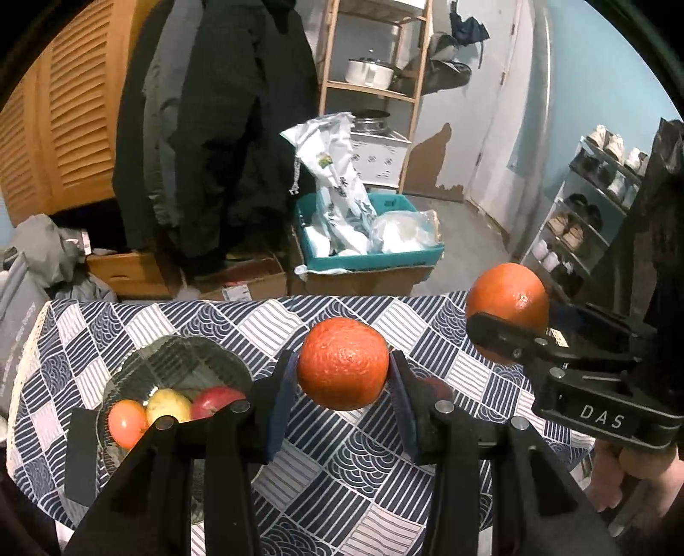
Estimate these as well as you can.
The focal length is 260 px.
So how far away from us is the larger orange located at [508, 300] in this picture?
about 0.124 m
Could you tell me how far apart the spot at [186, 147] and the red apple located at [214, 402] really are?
about 0.449 m
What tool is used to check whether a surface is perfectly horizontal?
A spirit level.
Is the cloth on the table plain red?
No, the cloth has a blue and white patchwork pattern.
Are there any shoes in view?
Yes, on a rack.
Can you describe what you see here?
My gripper is holding a round orange fruit above a table with a patterned cloth and a bowl of fruit, while another gripper holds a similar fruit on the right, in a room with hanging coats and shelves.
